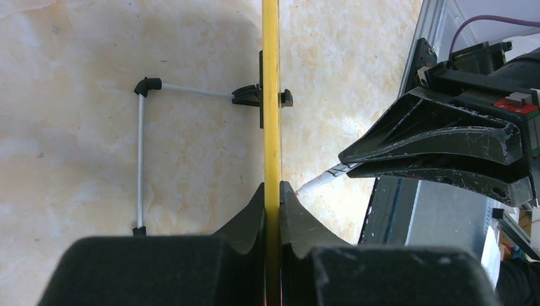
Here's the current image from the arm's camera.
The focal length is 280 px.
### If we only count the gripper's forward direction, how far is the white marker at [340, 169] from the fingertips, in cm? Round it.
6 cm

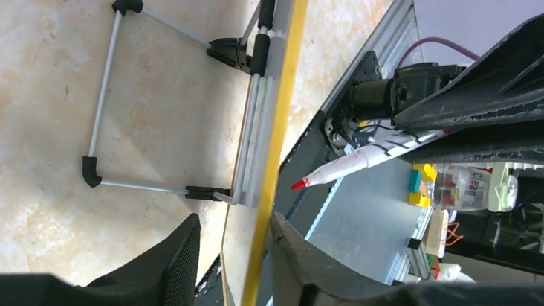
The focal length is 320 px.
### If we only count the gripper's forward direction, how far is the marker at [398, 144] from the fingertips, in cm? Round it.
2 cm

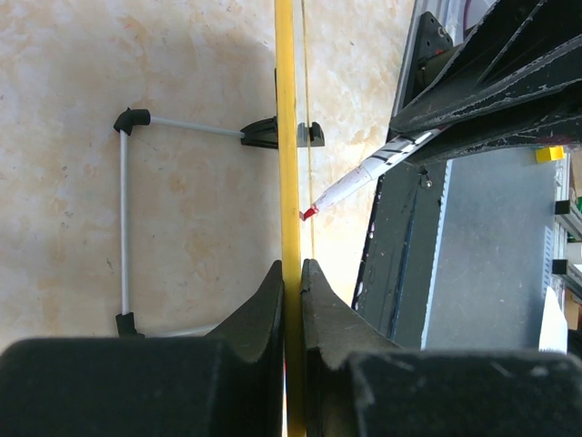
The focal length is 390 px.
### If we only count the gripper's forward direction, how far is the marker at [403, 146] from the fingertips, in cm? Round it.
5 cm

